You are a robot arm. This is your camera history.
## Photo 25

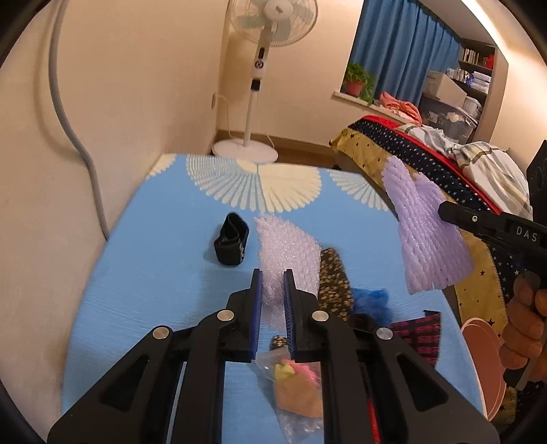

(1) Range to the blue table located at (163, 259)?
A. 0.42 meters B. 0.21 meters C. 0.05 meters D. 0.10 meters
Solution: B
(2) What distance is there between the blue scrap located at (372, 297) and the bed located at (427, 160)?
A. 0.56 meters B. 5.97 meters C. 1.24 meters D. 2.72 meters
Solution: A
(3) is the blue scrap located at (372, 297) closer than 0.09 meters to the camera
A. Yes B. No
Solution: B
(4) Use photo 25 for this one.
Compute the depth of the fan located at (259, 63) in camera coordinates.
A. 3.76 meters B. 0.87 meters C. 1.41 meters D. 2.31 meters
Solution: B
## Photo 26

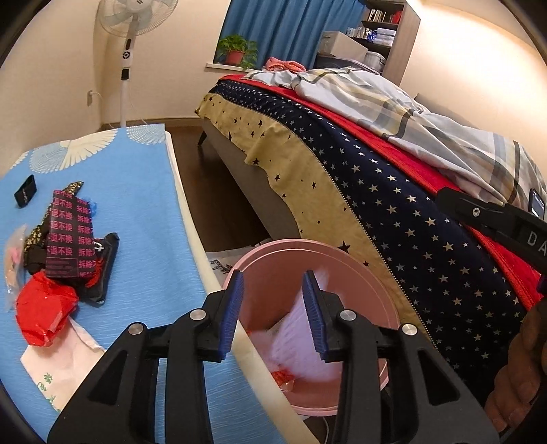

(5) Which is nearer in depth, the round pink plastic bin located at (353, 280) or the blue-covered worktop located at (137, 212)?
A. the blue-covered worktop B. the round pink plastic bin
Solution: A
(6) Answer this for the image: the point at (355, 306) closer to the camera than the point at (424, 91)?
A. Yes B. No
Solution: A
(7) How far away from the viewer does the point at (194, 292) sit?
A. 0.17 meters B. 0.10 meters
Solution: A
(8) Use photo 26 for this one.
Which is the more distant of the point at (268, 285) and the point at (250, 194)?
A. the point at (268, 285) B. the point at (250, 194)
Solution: B
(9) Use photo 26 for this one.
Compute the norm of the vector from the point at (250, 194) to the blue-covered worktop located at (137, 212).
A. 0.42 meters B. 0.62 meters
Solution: A
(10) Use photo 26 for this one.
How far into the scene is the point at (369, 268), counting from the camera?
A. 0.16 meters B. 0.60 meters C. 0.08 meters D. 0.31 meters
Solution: D
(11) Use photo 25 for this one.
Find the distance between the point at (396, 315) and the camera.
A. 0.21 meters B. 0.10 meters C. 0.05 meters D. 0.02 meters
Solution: A
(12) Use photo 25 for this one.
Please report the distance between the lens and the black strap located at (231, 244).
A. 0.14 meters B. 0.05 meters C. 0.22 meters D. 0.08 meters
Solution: C
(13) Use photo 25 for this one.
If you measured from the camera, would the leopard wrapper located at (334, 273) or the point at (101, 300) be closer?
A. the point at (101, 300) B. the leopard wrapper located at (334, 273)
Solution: A
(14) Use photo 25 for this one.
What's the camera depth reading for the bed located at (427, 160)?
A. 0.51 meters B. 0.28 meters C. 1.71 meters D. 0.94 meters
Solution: A
